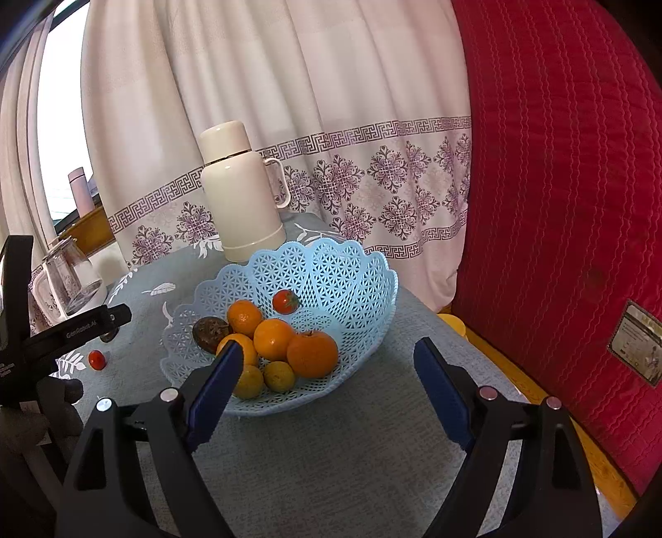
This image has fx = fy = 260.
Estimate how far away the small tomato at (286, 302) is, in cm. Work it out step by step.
True size: about 3.0 cm
Edge pixels: (272, 302), (299, 302)
Size in the image = 299 - 272 = 27 px
Depth = focal length * true size / size in the image = 260 * 3.0 / 27 = 28.9 cm
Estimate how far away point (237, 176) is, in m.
0.380
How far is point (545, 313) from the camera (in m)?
0.635
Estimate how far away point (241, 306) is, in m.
0.239
